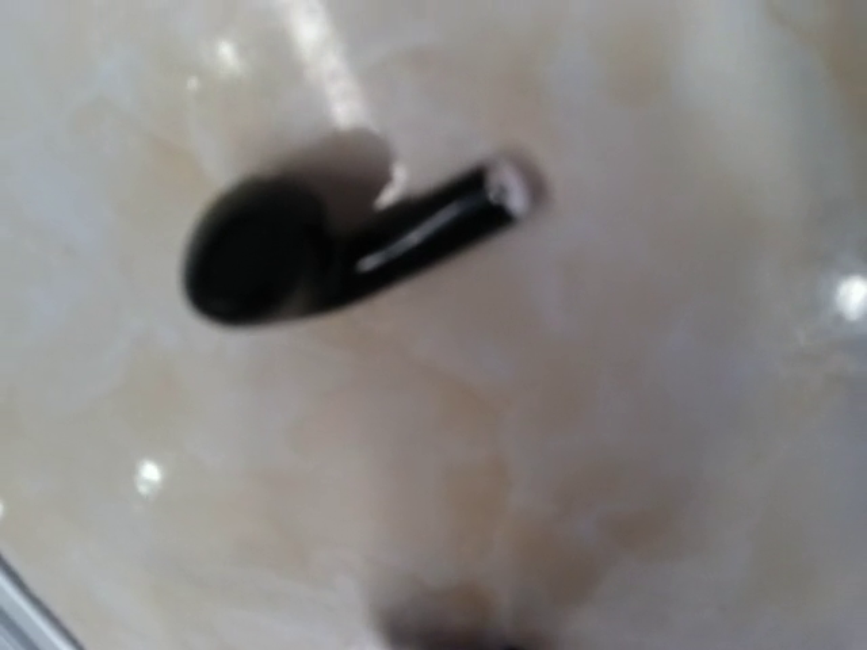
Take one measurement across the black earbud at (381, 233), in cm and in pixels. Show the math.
True size ~ 3.2 cm
Opposite edges: (186, 260), (527, 214)
Size in pixels = sqrt((527 - 186)**2 + (260 - 214)**2) = 344 px
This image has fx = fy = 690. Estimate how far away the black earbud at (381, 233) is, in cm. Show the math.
Distance = focal length * true size / size in pixels = 690 * 3.2 / 344 = 6.4 cm
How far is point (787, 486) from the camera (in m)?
0.072
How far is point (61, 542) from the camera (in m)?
0.108
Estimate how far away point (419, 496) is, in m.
0.084
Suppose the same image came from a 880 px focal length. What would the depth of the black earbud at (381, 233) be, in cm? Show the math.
Distance = focal length * true size / size in pixels = 880 * 3.2 / 344 = 8.2 cm
